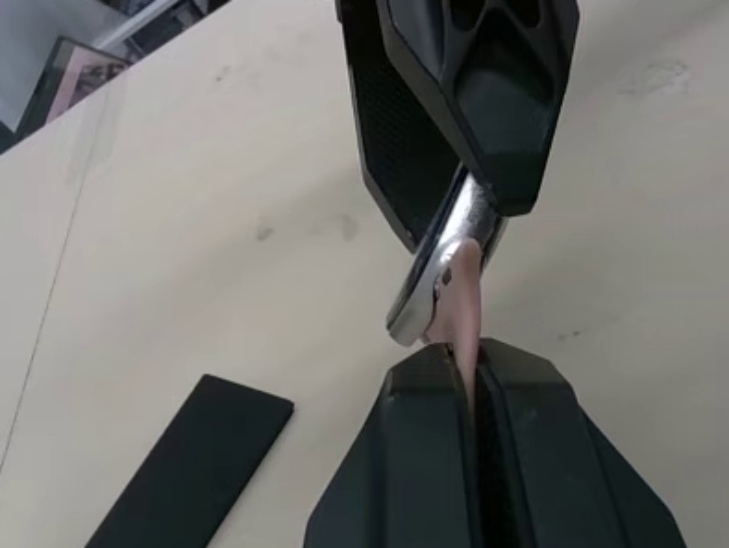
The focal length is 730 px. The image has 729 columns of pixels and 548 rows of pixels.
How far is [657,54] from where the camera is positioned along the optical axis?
281mm

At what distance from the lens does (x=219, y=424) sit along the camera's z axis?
0.920 feet

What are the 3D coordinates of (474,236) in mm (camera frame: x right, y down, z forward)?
(15, -5, 99)

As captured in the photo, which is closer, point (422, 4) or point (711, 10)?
point (422, 4)

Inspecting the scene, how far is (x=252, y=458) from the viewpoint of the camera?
0.258 meters

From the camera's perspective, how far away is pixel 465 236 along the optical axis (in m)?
0.099

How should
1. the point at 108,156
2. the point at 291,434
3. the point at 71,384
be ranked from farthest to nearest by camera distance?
the point at 108,156 > the point at 71,384 > the point at 291,434

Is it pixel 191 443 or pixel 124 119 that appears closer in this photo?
pixel 191 443

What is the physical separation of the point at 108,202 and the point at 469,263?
1.514 ft

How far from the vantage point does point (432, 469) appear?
6.6 cm

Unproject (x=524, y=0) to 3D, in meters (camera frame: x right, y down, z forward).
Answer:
(0.022, -0.037, 0.100)

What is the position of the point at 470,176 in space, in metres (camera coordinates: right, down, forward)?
(0.015, -0.013, 0.100)

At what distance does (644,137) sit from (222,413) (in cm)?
18.7

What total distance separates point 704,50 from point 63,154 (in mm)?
544

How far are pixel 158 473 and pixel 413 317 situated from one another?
0.207 metres

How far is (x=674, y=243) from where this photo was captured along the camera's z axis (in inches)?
8.47

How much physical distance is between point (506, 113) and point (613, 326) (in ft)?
0.416

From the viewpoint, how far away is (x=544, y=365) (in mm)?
82

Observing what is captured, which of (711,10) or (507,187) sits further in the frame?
(711,10)

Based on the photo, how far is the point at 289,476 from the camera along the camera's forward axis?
24.7cm

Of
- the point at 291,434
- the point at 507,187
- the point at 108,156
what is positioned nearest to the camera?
the point at 507,187

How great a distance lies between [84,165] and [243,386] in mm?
378

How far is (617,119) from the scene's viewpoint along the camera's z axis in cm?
26.9
